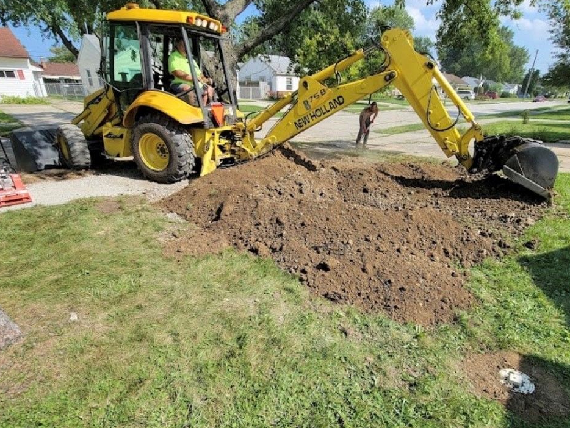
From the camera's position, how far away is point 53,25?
78.1 feet

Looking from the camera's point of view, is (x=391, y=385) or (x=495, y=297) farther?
(x=495, y=297)

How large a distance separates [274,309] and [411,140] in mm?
11213

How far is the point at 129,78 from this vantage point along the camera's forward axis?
704cm

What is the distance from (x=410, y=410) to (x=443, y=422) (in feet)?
0.70

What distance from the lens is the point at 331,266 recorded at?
3886mm

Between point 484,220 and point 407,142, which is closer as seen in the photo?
point 484,220

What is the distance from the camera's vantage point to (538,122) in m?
20.7

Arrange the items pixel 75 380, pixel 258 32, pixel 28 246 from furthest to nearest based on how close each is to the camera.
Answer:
pixel 258 32 → pixel 28 246 → pixel 75 380

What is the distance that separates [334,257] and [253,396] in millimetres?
1864

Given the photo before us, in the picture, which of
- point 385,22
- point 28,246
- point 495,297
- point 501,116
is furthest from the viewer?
point 501,116

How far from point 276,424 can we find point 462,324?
1.86 meters

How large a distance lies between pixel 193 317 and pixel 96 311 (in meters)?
0.84

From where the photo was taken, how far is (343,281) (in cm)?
373

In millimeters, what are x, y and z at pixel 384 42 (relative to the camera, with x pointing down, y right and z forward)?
(-2534, 1498, 5912)

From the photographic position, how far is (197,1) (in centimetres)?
1368

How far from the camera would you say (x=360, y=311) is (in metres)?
3.42

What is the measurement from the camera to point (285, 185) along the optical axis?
596 centimetres

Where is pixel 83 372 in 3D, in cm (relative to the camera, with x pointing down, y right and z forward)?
(113, -142, 270)

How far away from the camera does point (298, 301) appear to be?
3560mm

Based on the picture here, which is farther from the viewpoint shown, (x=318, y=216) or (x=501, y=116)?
(x=501, y=116)

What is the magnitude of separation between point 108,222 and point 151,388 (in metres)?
3.13

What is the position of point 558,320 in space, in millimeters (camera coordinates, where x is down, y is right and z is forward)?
(950, 2440, 3290)
